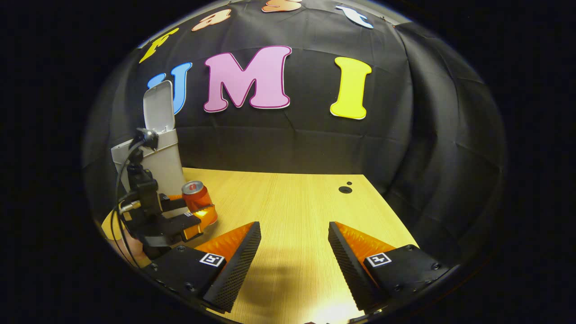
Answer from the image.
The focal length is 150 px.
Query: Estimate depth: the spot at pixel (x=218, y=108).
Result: 18 in.
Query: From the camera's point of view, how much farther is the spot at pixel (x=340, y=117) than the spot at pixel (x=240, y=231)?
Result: Close to 14 in.
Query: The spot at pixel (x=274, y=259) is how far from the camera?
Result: Roughly 9 in from the viewpoint.
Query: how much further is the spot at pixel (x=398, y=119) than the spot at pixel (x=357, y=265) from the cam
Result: My estimate is 16 in.
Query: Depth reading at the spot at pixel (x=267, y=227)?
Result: Roughly 13 in from the viewpoint.
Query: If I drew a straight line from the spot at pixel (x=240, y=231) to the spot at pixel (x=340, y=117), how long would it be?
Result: 20 in or so.
